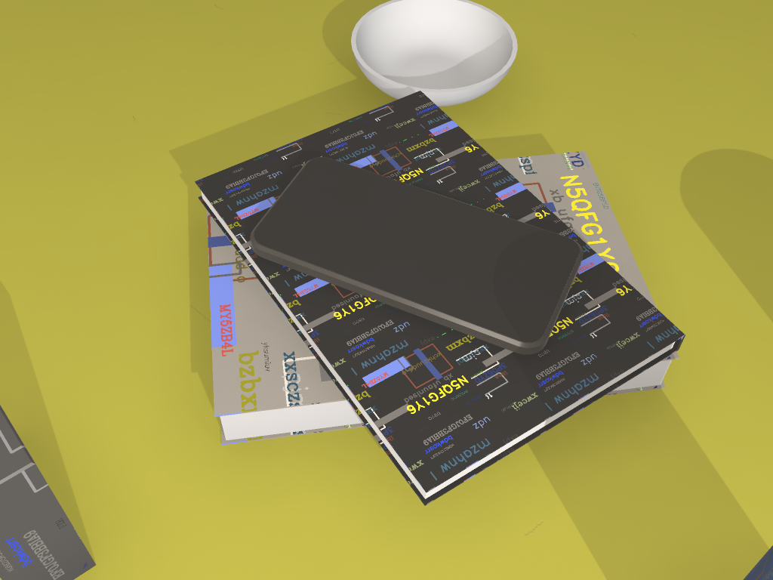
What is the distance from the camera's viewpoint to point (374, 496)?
379mm

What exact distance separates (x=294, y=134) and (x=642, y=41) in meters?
0.26

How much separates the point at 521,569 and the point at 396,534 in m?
0.05

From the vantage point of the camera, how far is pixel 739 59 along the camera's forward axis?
23.18 inches

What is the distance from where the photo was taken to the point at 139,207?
1.607ft

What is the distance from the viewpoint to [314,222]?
421 mm

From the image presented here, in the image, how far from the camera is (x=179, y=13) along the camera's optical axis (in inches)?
24.12

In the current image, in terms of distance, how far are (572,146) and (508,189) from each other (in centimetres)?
10.0

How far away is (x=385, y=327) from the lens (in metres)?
0.39

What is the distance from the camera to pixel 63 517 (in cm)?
32.1

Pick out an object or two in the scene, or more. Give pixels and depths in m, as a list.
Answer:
- phone [421, 253]: 0.409 m

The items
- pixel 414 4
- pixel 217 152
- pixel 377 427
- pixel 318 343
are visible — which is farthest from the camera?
pixel 414 4

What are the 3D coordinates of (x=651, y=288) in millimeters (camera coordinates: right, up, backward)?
(139, 1, -458)

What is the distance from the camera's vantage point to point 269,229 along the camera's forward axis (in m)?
0.42

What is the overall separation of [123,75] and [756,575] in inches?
18.49

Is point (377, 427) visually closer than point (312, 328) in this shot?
Yes

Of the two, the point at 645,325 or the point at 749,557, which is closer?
the point at 749,557

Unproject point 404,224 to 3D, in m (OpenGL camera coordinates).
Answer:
(0.009, 0.032, -0.421)
